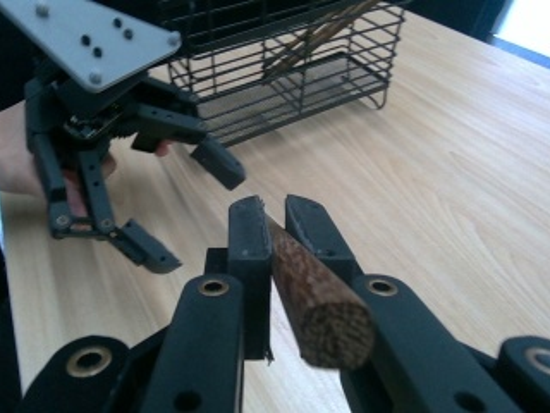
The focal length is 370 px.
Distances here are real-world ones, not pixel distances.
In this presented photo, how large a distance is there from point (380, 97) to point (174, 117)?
0.270 metres

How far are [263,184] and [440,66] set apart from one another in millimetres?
297

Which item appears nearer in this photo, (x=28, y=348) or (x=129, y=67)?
(x=129, y=67)

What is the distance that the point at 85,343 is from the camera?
5.8 cm

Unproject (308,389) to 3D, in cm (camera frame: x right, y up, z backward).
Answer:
(1.9, -10.6, -21.9)

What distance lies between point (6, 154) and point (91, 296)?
0.112 m

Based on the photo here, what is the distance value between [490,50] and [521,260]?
33.7cm

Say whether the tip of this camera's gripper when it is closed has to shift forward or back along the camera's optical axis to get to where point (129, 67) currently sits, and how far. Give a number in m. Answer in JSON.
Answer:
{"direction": "forward", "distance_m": 0.070}

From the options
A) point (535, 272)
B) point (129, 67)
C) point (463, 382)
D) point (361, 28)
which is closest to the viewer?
point (463, 382)

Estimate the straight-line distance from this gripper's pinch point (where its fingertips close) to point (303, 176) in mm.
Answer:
234

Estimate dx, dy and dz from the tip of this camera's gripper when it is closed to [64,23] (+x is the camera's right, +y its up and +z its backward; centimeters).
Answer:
(-9.6, 9.4, -5.1)

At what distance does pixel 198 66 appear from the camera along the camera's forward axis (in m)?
0.478

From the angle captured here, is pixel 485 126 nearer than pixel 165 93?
No

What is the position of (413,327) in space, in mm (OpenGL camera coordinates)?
(23, -20, -64)

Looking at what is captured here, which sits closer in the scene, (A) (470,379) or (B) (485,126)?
(A) (470,379)

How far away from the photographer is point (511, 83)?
446mm

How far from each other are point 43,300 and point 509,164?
402 millimetres

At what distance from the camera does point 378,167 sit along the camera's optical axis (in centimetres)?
34.9

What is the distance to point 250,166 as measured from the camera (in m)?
0.351

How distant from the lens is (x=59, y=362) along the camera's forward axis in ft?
0.178

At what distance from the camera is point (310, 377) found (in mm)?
223

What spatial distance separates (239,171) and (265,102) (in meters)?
0.185

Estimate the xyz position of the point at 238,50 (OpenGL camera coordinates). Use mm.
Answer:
(-51, 213, -506)

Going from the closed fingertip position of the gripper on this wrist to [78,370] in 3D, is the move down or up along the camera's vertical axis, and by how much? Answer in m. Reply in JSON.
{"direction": "down", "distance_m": 0.016}

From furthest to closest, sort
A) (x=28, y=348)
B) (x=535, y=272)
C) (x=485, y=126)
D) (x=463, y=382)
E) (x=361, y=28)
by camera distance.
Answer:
(x=361, y=28), (x=485, y=126), (x=535, y=272), (x=28, y=348), (x=463, y=382)

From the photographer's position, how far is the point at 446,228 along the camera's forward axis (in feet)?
0.990

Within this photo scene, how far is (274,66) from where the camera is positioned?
15.23 inches
